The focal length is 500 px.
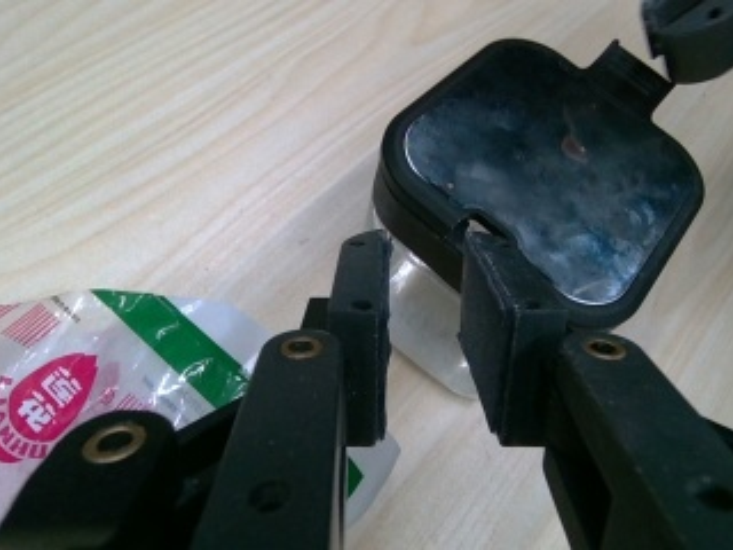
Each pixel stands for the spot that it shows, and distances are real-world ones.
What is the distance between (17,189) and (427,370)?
6.73 inches

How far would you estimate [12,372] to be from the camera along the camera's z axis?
0.131 meters

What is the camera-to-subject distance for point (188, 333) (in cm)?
13.4

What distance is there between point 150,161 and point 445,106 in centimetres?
13.7

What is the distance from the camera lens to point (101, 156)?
0.682 feet

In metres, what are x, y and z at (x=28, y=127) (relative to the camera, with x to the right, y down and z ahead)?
(-0.137, -0.060, 0.209)

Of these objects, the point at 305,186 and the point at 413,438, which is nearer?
the point at 413,438

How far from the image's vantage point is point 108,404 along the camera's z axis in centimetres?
12.6

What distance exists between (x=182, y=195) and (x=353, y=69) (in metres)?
0.108

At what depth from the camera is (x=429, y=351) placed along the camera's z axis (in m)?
0.190

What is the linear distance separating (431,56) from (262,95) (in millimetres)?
94

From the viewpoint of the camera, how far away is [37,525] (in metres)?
0.049

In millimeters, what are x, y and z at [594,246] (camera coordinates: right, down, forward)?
(56, -7, 118)

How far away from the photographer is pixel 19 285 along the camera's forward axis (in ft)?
0.594

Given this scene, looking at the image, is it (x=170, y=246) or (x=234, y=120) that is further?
(x=234, y=120)

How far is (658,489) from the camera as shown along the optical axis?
0.047 metres

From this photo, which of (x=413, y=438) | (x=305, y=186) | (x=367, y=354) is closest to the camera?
(x=367, y=354)

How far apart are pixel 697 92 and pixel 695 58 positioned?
0.206 metres

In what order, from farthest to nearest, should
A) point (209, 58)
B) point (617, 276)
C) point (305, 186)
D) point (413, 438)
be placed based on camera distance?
point (209, 58)
point (305, 186)
point (413, 438)
point (617, 276)

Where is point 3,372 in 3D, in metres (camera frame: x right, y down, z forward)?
(-0.092, 0.025, 0.130)

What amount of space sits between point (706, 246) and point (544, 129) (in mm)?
162

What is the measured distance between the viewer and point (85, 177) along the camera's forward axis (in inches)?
7.99

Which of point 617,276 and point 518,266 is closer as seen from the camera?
point 518,266
